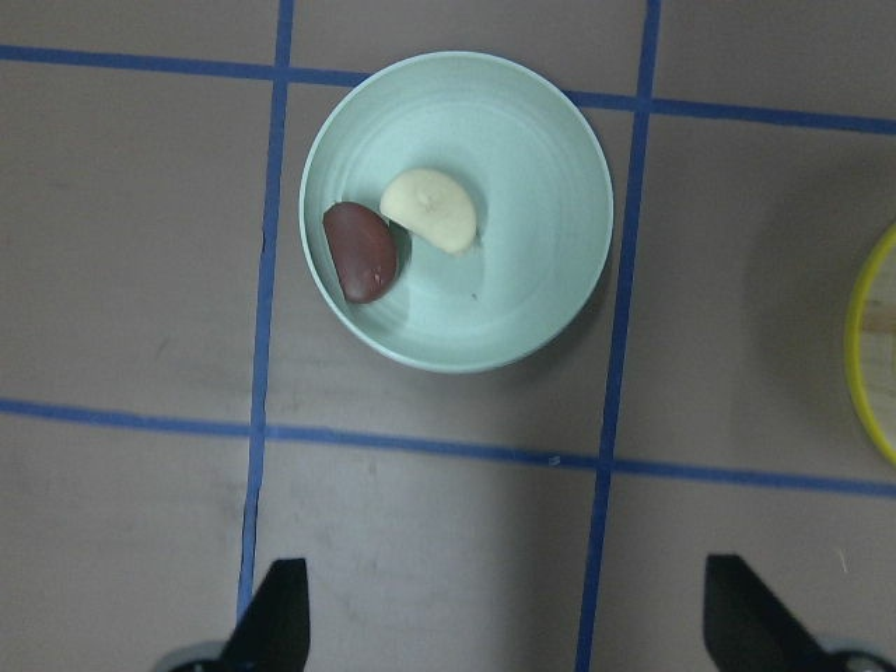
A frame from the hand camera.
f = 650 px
To face the plate seen at (468, 115) head-on, the hand should translate 0.2 centimetres left and 17.6 centimetres up.
Along where the gripper points, the separation between its tips and the plate seen at (468, 115) is 28.8 centimetres.
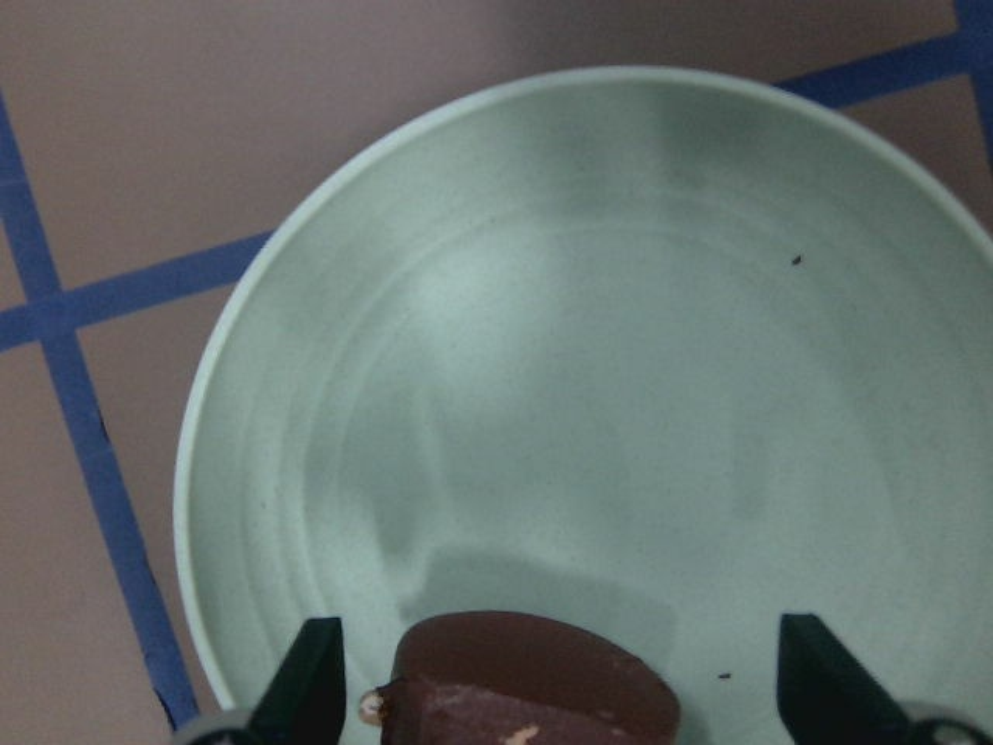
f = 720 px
To face the plate seen at (618, 356) head-on, the hand should translate 1.7 centimetres right and 6.0 centimetres up.
Along where the gripper points, the separation between its tips and the plate seen at (618, 356) is 2.3 centimetres.
